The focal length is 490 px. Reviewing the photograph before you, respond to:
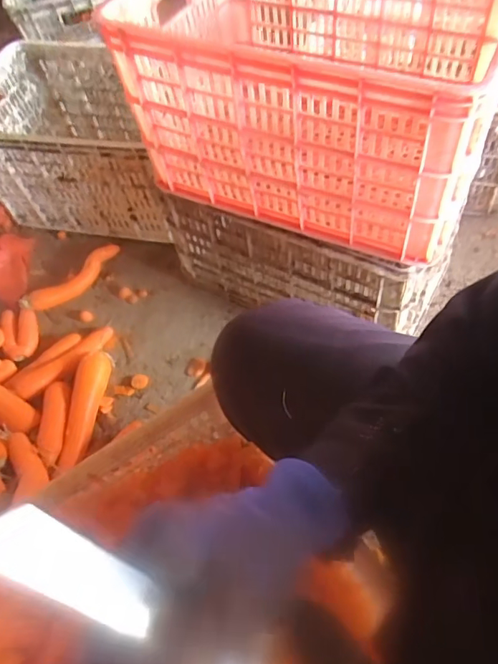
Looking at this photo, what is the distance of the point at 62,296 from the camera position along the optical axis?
46.58 inches

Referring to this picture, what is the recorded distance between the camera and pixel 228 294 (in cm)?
108.7

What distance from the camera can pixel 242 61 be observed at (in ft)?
1.933

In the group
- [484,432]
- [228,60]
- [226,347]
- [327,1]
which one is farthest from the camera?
[327,1]

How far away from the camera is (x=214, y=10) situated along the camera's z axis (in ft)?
3.014

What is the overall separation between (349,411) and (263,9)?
88.9 cm

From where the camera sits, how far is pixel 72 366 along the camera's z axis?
1036mm

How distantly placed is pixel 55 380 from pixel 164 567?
86.4 cm

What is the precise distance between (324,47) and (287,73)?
40.5cm

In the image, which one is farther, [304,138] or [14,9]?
[14,9]

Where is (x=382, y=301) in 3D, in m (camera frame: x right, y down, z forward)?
(0.220, -0.052, 0.785)

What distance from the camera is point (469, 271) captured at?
1088 mm

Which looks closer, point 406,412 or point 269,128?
point 406,412

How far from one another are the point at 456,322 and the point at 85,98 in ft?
4.593

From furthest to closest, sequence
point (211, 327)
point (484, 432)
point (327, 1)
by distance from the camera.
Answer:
1. point (211, 327)
2. point (327, 1)
3. point (484, 432)

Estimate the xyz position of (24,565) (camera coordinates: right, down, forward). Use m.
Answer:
(-0.082, 0.086, 0.195)

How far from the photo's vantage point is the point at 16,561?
19.3 centimetres

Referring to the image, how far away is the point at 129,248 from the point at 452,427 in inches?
42.09

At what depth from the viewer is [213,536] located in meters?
0.245

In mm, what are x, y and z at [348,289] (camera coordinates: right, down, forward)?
(174, -75, 833)

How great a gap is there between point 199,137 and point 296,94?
188 millimetres

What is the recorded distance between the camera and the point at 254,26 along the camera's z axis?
94.6 cm

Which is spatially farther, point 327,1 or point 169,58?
point 327,1
